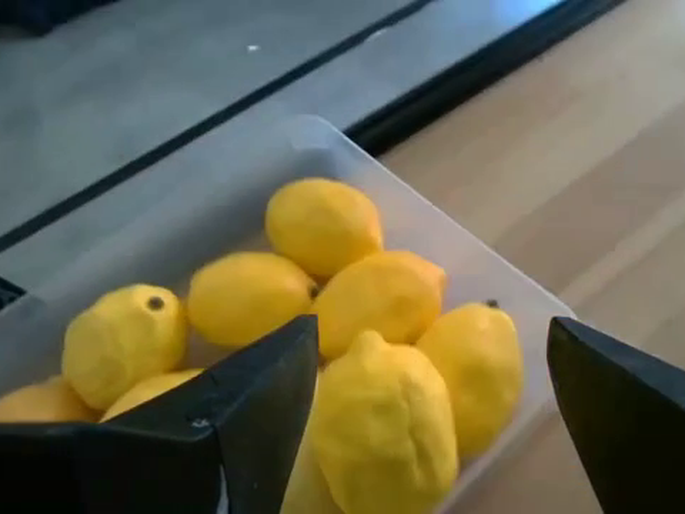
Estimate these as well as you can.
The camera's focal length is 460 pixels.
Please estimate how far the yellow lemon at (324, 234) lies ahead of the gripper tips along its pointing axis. Approximately 118 mm.
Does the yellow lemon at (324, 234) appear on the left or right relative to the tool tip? Left, as far as I can tell.
